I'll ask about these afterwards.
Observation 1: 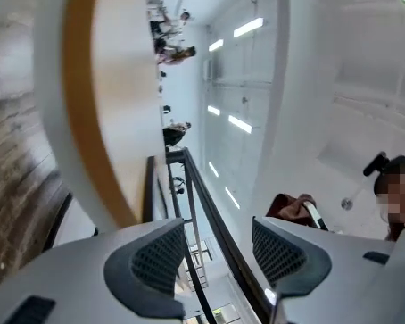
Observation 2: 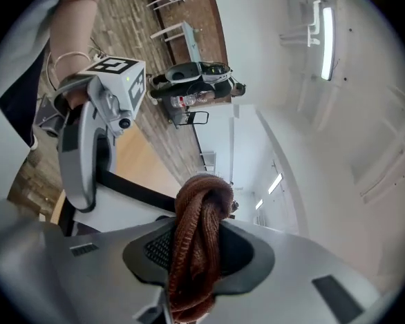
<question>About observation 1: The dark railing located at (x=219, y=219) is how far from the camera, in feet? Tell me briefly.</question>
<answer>Close to 2.5 feet.</answer>
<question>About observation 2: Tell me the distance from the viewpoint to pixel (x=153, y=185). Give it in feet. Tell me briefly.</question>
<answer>Looks like 2.1 feet.</answer>
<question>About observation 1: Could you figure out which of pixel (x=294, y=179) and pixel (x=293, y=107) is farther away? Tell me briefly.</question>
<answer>Farther: pixel (x=294, y=179)</answer>
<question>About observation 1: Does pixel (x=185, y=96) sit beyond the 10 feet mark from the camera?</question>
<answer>yes</answer>
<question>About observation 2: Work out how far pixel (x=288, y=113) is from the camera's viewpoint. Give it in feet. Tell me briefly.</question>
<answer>The depth is 7.5 feet.</answer>
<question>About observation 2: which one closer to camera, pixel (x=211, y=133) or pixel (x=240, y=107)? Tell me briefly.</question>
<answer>Pretty sure it's pixel (x=240, y=107).</answer>
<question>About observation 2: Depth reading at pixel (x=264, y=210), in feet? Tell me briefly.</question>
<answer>The camera is 16.2 feet from pixel (x=264, y=210).</answer>
